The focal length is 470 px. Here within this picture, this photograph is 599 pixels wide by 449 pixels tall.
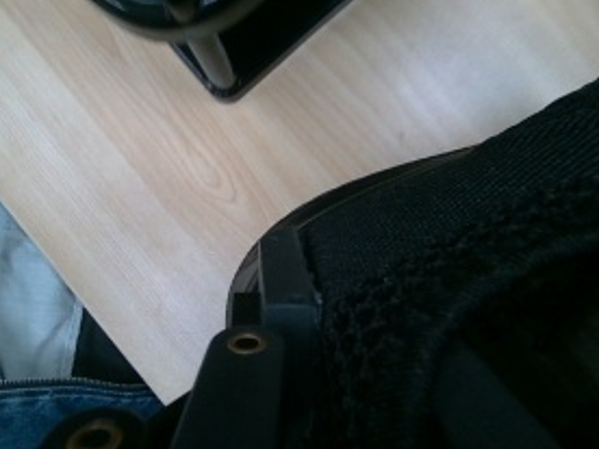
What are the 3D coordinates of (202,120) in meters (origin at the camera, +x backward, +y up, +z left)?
(-0.293, 0.065, 0.061)

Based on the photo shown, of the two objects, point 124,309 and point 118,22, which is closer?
point 118,22

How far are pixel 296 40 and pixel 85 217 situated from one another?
172mm

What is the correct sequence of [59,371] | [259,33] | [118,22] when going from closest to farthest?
[118,22] → [259,33] → [59,371]

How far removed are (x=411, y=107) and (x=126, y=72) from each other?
17.9 cm

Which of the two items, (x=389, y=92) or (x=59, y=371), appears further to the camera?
(x=59, y=371)

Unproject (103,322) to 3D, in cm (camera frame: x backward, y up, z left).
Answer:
(-29.2, -6.2, 12.6)

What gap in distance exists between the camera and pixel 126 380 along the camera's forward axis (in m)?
0.348

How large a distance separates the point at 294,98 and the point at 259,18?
0.051 m

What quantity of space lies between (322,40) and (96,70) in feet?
0.473

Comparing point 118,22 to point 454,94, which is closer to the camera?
point 118,22

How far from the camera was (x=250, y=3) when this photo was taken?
186 mm

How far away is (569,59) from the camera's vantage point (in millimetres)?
289

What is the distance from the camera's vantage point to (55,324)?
0.345 m

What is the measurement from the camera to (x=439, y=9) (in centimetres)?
29.1

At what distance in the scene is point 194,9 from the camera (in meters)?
0.180

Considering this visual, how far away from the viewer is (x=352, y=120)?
0.291 meters

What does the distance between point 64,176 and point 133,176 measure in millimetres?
46

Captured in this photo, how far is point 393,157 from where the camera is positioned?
0.290 meters

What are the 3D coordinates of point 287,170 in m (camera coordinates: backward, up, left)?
(-0.291, 0.033, 0.008)

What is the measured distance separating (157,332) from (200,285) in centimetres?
4.1

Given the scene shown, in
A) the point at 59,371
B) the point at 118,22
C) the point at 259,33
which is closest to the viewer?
the point at 118,22

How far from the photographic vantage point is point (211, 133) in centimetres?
29.3
